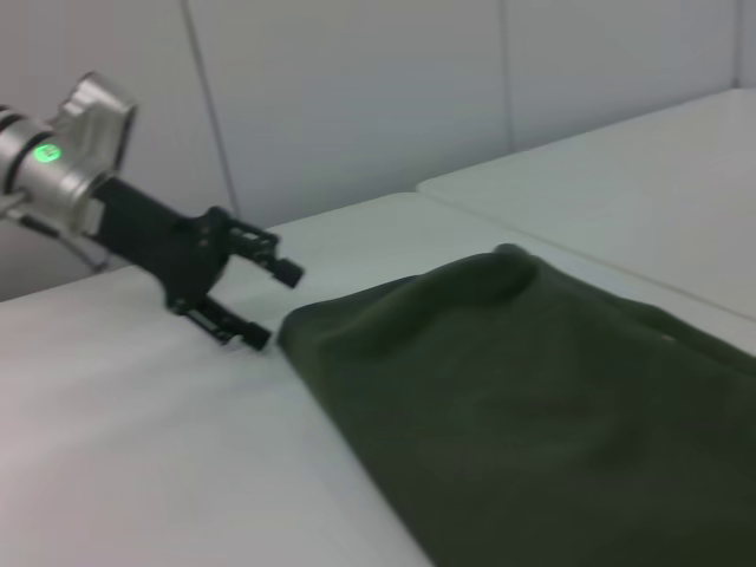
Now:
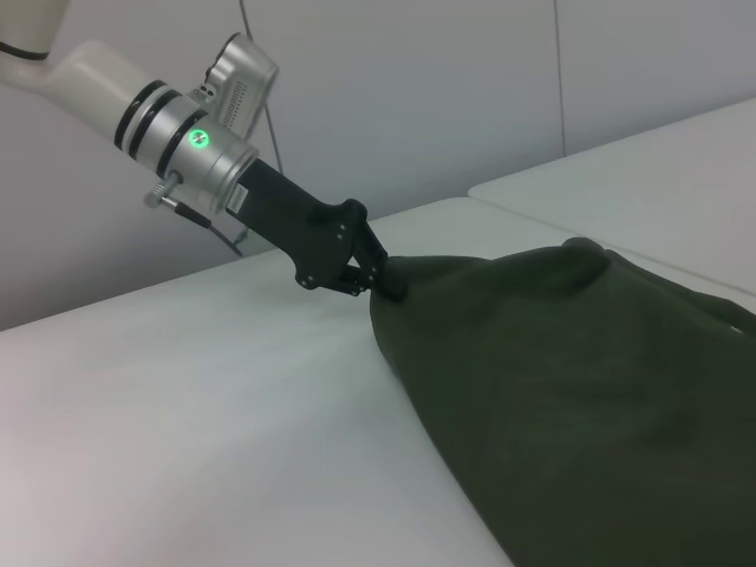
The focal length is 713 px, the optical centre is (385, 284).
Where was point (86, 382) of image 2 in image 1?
[13, 385]
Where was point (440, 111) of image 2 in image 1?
[387, 105]
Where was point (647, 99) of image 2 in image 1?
[593, 96]
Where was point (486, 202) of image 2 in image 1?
[433, 198]
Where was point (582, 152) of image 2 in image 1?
[530, 149]
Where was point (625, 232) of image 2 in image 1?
[569, 230]
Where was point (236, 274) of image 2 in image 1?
hidden
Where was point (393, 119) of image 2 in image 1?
[341, 112]
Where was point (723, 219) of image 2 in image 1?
[664, 218]
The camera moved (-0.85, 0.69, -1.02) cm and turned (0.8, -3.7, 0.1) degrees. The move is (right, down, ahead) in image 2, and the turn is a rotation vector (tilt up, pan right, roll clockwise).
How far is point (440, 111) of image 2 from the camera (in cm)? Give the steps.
In image 1: (387, 105)
Lens distortion: small
With the camera's turn undone = (387, 105) rotated by (-0.8, 3.7, -0.1) degrees = (433, 115)
Parallax in x = 433 - 440 = -7 px, too small to triangulate
Depth ≈ 90.6 cm
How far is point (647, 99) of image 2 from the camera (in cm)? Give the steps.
In image 1: (593, 96)
Lens distortion: small
With the camera's turn undone = (593, 96) rotated by (-0.8, 3.7, -0.1) degrees = (643, 102)
Parallax in x = 643 - 647 = -4 px, too small to triangulate
Depth ≈ 102.5 cm
